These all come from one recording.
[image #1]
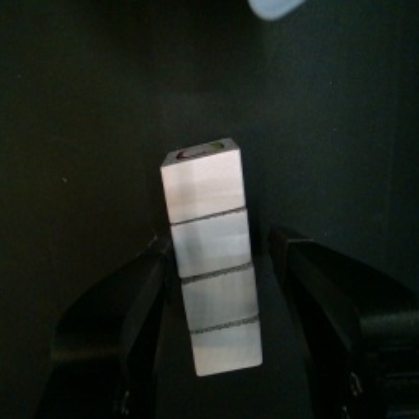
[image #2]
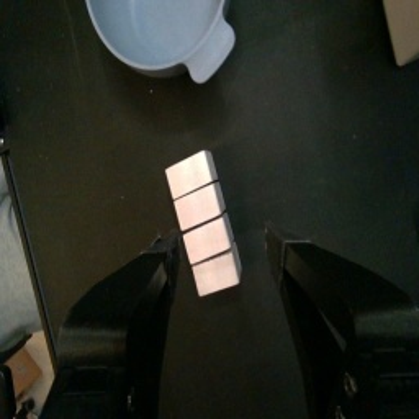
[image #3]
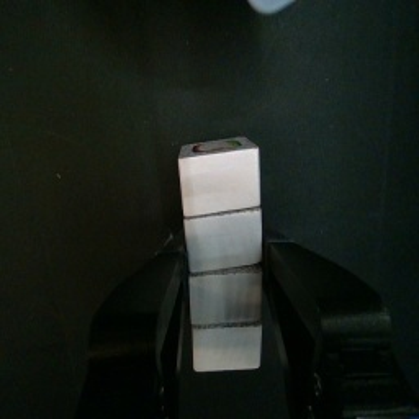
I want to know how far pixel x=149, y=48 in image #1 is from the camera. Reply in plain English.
About 15.0 centimetres from the camera.
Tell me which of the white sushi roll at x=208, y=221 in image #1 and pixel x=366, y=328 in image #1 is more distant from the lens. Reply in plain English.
I think the white sushi roll at x=208, y=221 in image #1.
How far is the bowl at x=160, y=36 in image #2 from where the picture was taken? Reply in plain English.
The depth is 25.7 centimetres.
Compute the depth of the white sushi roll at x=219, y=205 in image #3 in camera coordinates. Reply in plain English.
The camera is 12.0 centimetres from the white sushi roll at x=219, y=205 in image #3.
